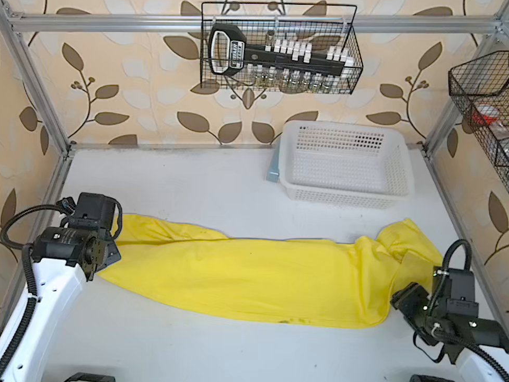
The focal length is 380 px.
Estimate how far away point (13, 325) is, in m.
0.450
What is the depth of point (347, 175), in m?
1.165
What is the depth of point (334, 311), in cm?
89.8
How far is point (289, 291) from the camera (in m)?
0.917
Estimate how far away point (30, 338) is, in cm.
44.3
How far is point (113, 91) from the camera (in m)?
1.110
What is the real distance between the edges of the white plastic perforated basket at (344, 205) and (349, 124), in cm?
26.9
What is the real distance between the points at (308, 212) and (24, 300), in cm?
77.1
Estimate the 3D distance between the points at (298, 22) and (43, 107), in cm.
76.0
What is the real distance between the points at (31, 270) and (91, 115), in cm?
78.3
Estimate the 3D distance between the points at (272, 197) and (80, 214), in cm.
63.4
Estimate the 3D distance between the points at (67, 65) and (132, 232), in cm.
48.6
